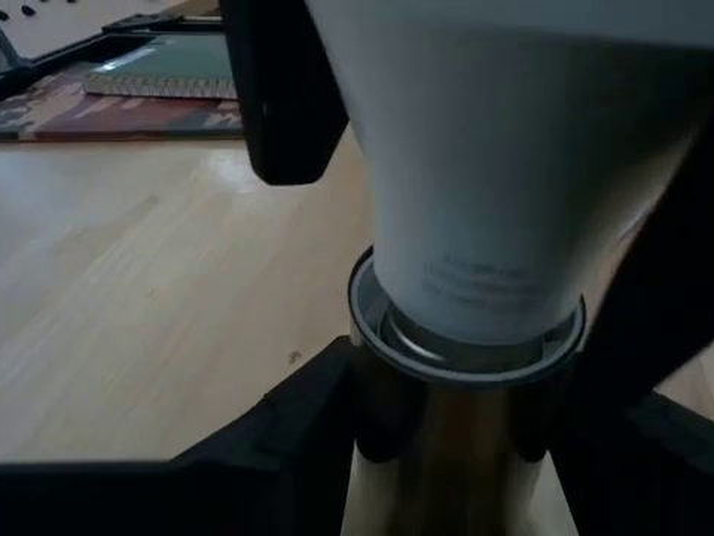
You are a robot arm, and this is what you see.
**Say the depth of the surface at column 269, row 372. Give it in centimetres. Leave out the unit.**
17.4

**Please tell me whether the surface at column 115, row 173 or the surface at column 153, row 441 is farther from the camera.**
surface at column 115, row 173

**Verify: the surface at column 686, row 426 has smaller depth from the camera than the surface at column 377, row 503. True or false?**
true

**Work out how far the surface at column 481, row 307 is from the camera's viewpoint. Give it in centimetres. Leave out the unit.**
6.6

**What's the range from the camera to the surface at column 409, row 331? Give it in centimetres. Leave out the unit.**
7.5

